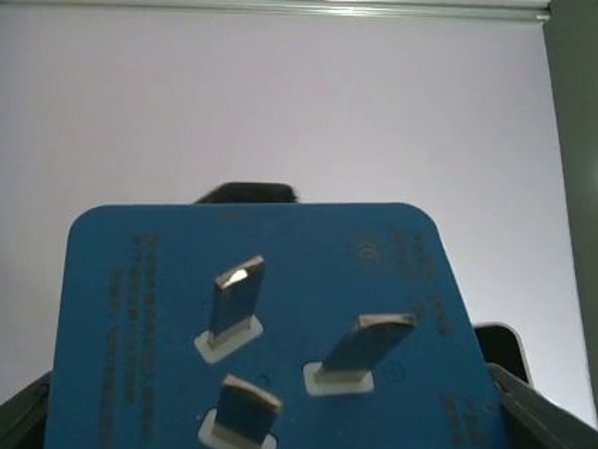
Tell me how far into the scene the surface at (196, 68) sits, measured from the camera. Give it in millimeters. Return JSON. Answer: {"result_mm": 886}
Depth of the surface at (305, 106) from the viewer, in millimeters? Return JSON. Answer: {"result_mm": 910}
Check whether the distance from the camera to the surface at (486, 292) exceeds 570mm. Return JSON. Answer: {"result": true}
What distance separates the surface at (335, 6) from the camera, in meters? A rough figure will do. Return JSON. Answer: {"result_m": 0.93}
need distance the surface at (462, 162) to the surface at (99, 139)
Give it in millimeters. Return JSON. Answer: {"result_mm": 595}
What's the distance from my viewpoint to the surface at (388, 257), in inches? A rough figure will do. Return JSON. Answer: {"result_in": 4}
